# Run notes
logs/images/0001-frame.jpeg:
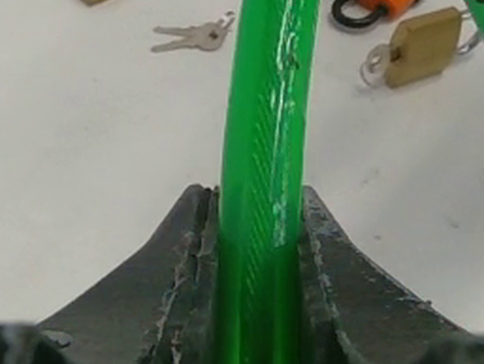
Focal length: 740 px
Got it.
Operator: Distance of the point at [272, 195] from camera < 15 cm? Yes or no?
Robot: yes
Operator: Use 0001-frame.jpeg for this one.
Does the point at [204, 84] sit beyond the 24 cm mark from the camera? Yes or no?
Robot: yes
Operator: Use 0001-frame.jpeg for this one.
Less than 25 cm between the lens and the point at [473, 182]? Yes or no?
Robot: no
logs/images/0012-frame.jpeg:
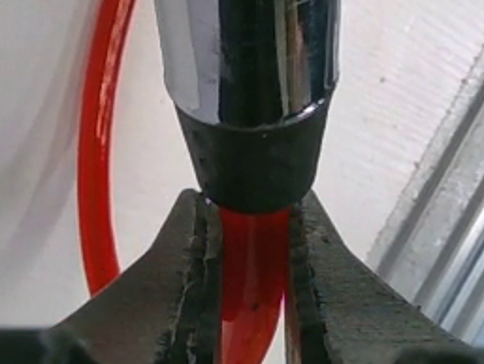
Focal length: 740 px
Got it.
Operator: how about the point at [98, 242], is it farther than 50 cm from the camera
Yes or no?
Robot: no
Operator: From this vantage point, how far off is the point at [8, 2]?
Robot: 26.7 cm
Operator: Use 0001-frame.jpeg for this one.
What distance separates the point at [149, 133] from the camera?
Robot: 41.2 cm
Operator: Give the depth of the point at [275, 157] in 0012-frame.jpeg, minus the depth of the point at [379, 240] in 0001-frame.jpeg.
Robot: -27.0 cm
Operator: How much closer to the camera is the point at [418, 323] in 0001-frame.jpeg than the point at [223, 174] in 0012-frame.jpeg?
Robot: 3.0 cm
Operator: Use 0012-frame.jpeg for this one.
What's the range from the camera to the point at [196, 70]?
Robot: 9.8 cm
